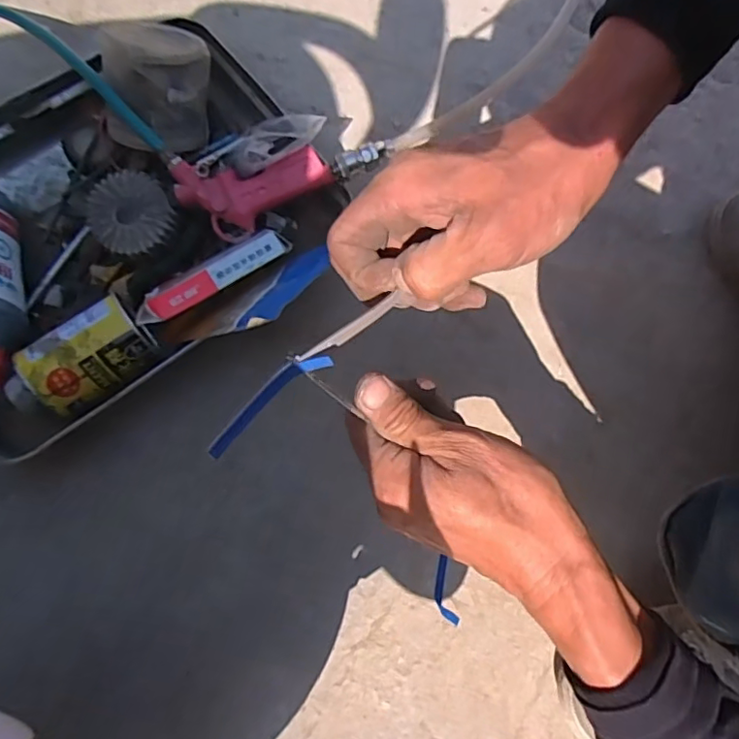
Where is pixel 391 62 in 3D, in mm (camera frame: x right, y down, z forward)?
(24, -331, 613)

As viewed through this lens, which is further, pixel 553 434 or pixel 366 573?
pixel 553 434

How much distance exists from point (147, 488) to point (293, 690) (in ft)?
0.651

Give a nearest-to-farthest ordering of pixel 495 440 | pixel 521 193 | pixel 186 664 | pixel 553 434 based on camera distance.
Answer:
pixel 521 193
pixel 495 440
pixel 186 664
pixel 553 434

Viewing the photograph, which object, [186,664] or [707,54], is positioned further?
[186,664]

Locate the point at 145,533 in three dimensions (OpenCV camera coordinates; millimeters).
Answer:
(-182, 134, 462)

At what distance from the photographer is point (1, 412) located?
45.4 centimetres

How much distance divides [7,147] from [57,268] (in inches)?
4.84

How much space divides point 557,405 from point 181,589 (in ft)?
1.157

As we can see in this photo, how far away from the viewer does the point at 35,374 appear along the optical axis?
42.5cm

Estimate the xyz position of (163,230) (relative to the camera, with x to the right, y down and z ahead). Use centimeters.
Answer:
(-16.6, -11.2, 45.9)

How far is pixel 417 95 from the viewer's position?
1.955 feet

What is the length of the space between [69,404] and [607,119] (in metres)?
0.409

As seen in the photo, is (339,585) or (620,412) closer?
(339,585)

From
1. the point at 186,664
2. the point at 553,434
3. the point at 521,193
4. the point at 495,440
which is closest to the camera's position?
the point at 521,193

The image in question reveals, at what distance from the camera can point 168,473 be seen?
0.481m

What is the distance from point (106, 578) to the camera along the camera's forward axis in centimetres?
45.2

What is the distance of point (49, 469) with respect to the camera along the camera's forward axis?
1.562ft

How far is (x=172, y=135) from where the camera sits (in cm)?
49.4

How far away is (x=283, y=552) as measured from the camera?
0.462 m

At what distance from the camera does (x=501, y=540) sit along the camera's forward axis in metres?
0.264

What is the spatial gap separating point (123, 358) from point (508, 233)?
0.324 m

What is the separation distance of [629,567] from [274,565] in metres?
0.289
